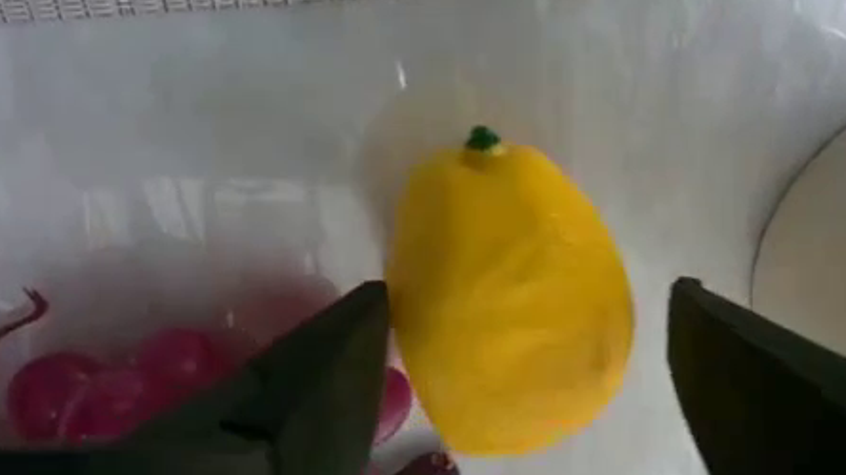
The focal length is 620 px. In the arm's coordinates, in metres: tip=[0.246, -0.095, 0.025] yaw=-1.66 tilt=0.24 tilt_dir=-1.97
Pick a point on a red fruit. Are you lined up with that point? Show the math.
Red fruit: pixel (48, 382)
Where the gripper would land: (540, 312)
Gap right in the image ≈ -0.092 m
Gap up in the image ≈ -0.019 m
Image right, in the arm's axes = (cos(yaw), sin(yaw)) = (cos(-1.66), sin(-1.66)) = (-0.089, -0.996)
Image up, in the arm's axes = (-sin(yaw), cos(yaw)) = (0.996, -0.089)
Move = gap right · image right + gap up · image up = -0.092 · (-0.089, -0.996) + (-0.019) · (0.996, -0.089) = (-0.011, 0.093) m
Target = tip + move = (0.246, -0.095) + (-0.011, 0.093) = (0.235, -0.002) m
Length of the move = √((-0.011)² + 0.093²) = 0.094 m
Lined up (within 0.02 m)? 0.094 ≥ 0.02, so no
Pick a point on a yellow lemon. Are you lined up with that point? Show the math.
Yellow lemon: pixel (509, 289)
Where the gripper would land: (540, 312)
Gap right in the image ≈ -0.007 m
Gap up in the image ≈ 0.008 m
Image right, in the arm's axes = (cos(yaw), sin(yaw)) = (cos(-1.66), sin(-1.66)) = (-0.089, -0.996)
Image up, in the arm's axes = (-sin(yaw), cos(yaw)) = (0.996, -0.089)
Move = gap right · image right + gap up · image up = -0.007 · (-0.089, -0.996) + 0.008 · (0.996, -0.089) = (0.009, 0.006) m
Target = tip + move = (0.246, -0.095) + (0.009, 0.006) = (0.255, -0.089) m
Length of the move = √(0.009² + 0.006²) = 0.011 m
Lined up (within 0.02 m)? 0.011 < 0.02, so yes
